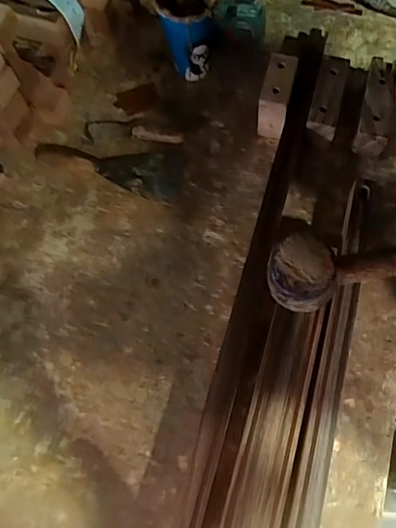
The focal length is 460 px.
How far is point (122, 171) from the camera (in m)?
0.66
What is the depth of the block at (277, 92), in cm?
67.8
